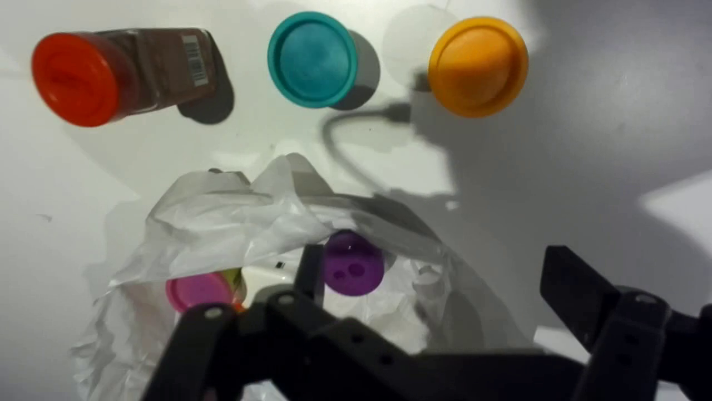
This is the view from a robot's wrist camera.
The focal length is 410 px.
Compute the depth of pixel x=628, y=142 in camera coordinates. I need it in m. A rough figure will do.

Pixel x=628, y=142 sits about 0.27 metres away.

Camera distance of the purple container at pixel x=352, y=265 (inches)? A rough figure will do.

Looks like 11 inches.

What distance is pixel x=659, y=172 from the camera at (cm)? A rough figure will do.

The depth is 27 centimetres.

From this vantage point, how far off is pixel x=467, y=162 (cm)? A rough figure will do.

It's about 29 centimetres away.

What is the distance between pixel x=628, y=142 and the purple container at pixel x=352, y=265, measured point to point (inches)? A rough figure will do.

Estimated: 8 inches.

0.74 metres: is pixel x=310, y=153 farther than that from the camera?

No.

